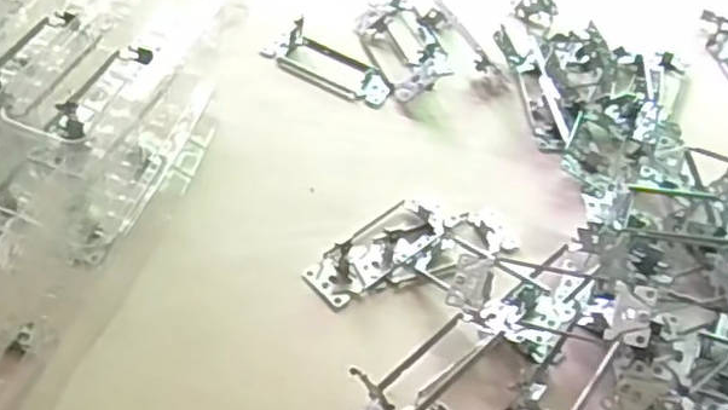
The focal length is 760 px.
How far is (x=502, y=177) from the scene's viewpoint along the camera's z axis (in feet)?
1.747

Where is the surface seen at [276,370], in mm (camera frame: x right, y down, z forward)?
(-48, 91, 415)

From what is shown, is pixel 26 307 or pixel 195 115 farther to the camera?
pixel 195 115

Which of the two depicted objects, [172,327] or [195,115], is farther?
[195,115]

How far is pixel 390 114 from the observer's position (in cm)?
55.8

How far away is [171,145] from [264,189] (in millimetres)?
67

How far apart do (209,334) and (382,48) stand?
0.282m

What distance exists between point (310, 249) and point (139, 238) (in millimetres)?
103

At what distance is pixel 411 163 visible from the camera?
20.80 inches

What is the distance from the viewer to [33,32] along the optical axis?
408 millimetres

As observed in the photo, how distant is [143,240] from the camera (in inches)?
17.55

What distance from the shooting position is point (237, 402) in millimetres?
400

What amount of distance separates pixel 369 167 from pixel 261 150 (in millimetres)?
74

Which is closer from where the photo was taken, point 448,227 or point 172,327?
point 172,327

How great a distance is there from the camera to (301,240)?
1.542 ft

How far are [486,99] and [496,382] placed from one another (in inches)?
9.33

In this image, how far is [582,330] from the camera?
44.5 centimetres

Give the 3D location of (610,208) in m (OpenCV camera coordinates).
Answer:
(0.150, 0.002, 0.479)

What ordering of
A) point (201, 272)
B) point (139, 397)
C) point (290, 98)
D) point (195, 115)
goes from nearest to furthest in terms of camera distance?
point (139, 397) < point (201, 272) < point (195, 115) < point (290, 98)

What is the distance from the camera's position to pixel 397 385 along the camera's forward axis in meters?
0.414

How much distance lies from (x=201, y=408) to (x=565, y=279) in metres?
0.220

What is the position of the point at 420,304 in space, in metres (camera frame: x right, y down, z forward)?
(0.033, 0.059, 0.454)

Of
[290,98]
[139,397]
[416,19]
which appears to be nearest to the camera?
[139,397]
